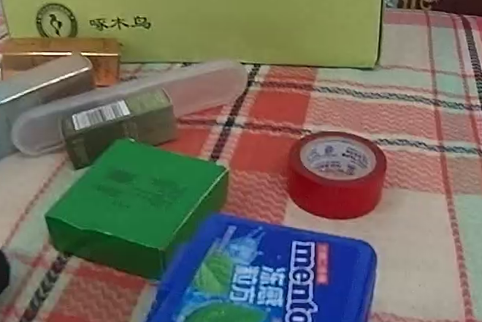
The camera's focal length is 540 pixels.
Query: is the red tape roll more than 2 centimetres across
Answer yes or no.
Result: yes
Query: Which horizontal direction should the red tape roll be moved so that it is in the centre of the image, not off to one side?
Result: left
